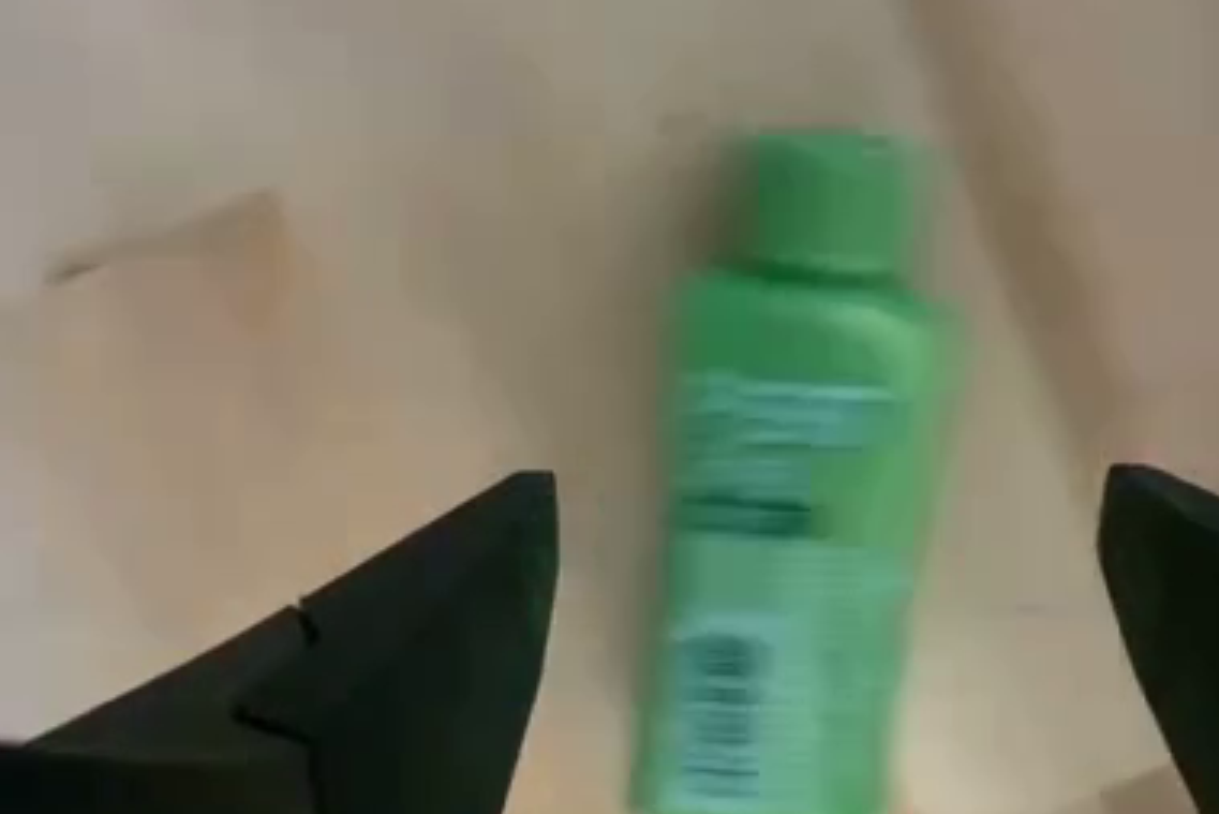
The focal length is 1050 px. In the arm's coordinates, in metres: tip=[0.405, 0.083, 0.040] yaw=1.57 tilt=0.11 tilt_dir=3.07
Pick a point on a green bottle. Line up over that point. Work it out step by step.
Green bottle: pixel (812, 349)
Spot straight below the gripper: (836, 460)
Gap right in the image ≈ -0.003 m
Gap up in the image ≈ 0.013 m
Image right, in the arm's axes = (cos(yaw), sin(yaw)) = (cos(1.57), sin(1.57)) = (0.001, 1.000)
Image up, in the arm's axes = (-sin(yaw), cos(yaw)) = (-1.000, 0.001)
Move = gap right × image right + gap up × image up = -0.003 × (0.001, 1.000) + 0.013 × (-1.000, 0.001) = (-0.013, -0.003) m
New position = tip + move = (0.405, 0.083) + (-0.013, -0.003) = (0.392, 0.080) m
Distance to move = √((-0.013)² + (-0.003)²) = 0.013 m
Lined up to begin with (within 0.02 m)? 0.013 < 0.02, so yes
